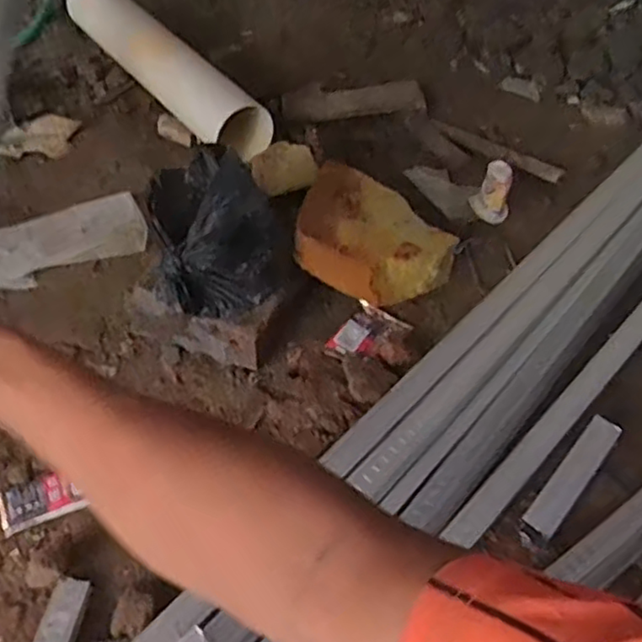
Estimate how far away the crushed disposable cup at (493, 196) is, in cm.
113.3
